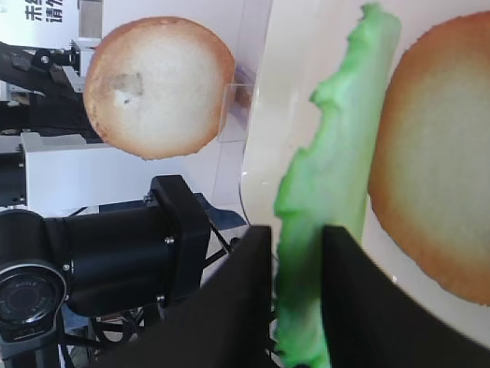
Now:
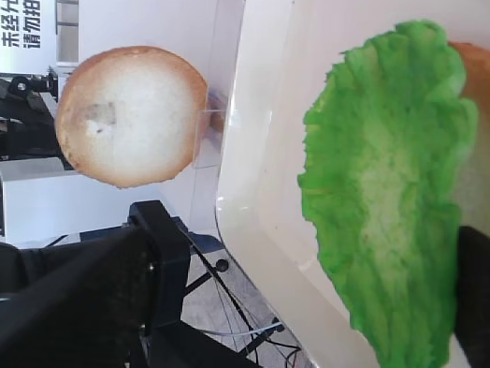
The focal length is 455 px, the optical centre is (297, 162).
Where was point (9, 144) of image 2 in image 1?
[31, 116]
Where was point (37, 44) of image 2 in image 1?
[59, 18]
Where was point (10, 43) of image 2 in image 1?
[33, 17]
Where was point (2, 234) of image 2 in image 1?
[24, 203]
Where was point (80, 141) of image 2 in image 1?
[108, 111]
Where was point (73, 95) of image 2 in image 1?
[101, 64]
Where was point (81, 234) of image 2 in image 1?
[101, 206]
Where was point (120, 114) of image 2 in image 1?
[147, 85]
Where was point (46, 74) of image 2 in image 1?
[68, 48]
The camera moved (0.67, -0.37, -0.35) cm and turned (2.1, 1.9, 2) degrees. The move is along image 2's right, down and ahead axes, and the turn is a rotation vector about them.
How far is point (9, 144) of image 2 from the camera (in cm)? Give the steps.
Match in image 1: (31, 116)
Lens distortion: small
Without the rotation = (31, 116) rotated by (-2.1, -1.9, -2) degrees = (10, 142)
Parallax in y = 142 − 144 = -2 px, too small to triangulate
Depth by eye ≈ 195.0 cm
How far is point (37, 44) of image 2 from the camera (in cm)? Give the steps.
Match in image 1: (59, 18)
Lens distortion: small
Without the rotation = (59, 18) rotated by (-2.1, -1.9, -2) degrees = (37, 42)
Parallax in y = 42 − 44 = -2 px, too small to triangulate
Depth by eye ≈ 255.9 cm
